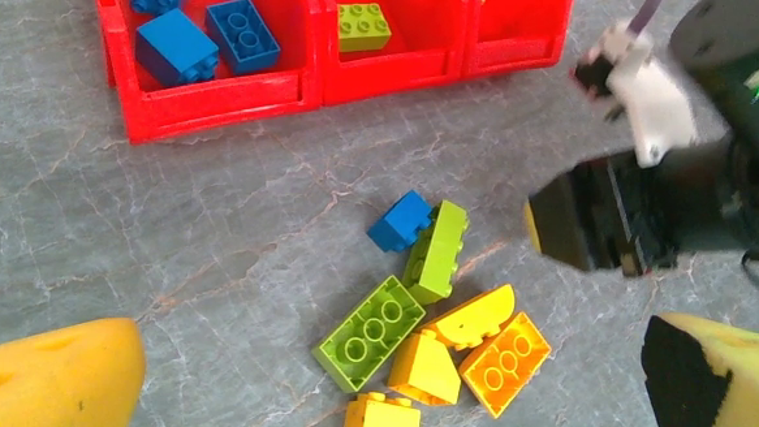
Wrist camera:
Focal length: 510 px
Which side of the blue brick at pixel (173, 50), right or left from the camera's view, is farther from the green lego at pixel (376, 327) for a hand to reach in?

left

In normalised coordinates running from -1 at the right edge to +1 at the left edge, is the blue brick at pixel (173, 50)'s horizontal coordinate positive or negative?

positive

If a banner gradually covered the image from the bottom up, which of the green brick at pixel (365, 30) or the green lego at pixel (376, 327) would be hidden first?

the green lego

